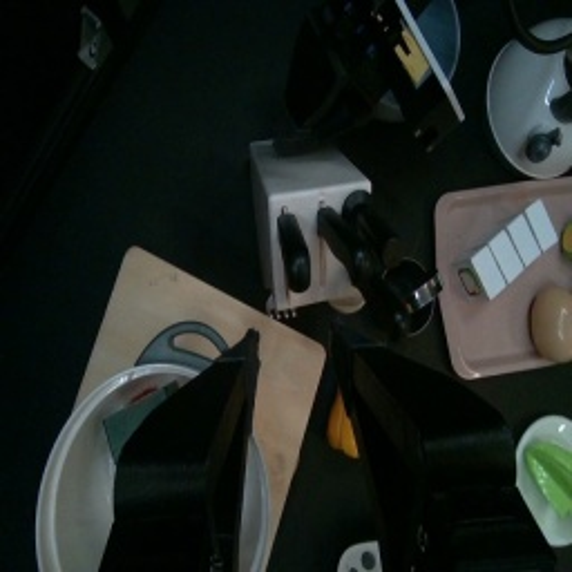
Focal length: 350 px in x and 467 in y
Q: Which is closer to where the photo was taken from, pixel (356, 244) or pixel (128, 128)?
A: That would be pixel (356, 244).
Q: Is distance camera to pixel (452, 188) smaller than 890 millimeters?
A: yes
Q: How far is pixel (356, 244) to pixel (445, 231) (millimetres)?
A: Around 221 millimeters.
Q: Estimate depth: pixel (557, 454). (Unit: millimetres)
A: The depth is 340 millimeters.
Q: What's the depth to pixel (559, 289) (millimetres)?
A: 349 millimeters, roughly.
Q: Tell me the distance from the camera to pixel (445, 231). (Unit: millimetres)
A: Roughly 362 millimeters.
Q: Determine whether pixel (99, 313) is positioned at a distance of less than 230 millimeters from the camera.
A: no
